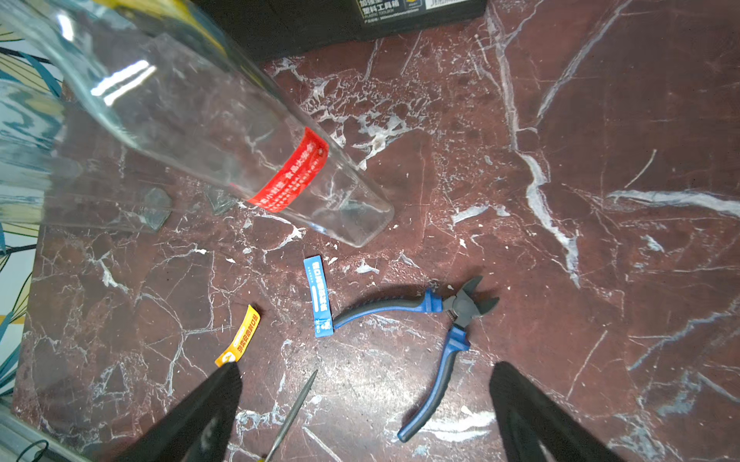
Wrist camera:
**Along the tool's pointing axis, how far past the tip is the blue label at column 314, row 268 (mm)? Roughly is fine. Format: JSON**
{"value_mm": 178}

**Please find the distance between the red label at column 306, row 161 and the gripper's fingertips. Give it in mm. Roughly is fine. Format: JSON**
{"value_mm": 101}

**left or right of the gripper, the blue label at column 314, row 268? Format: JSON**
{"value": "left"}

**Align with the orange label at column 229, row 352: left or right? Format: JSON**
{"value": "left"}

**Teleop check — nudging the hand 90 millimetres forward, would it still be short of the orange label at column 229, row 352? Format: JSON**
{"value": true}

